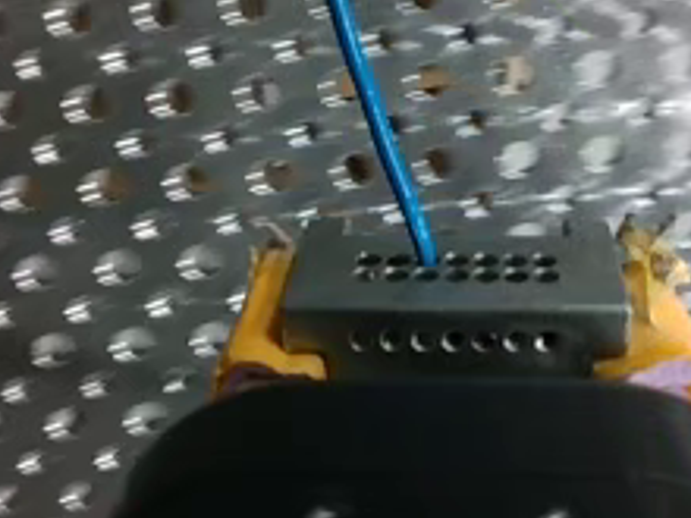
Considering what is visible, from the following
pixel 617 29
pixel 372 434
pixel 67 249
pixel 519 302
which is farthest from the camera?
pixel 67 249

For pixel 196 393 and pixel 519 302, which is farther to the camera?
pixel 196 393

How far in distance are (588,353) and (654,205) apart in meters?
0.12

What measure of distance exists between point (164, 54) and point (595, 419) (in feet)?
0.56

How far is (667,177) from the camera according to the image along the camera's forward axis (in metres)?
0.22

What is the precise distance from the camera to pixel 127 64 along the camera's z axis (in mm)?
227

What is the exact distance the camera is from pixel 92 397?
250mm

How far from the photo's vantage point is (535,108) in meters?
0.22

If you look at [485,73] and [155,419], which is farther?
[155,419]

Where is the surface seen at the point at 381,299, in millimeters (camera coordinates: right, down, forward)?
(5, 5, 119)

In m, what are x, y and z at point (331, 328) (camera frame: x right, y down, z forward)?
(-0.002, 0.009, 0.120)

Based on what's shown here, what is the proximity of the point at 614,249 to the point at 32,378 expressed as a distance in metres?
0.17

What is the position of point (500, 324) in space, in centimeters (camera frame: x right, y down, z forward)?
(1.9, 0.8, 11.5)

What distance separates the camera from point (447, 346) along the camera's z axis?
118mm

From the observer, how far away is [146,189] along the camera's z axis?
235mm

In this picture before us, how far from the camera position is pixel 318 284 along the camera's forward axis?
12.3 cm

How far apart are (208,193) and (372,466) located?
16.1 cm

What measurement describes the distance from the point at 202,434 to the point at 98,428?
0.18m

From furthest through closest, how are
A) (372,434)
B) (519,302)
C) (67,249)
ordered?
1. (67,249)
2. (519,302)
3. (372,434)

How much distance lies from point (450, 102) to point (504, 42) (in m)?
0.02

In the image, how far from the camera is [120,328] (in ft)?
0.80

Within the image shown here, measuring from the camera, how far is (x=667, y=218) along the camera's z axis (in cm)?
22.3

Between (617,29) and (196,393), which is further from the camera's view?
(196,393)
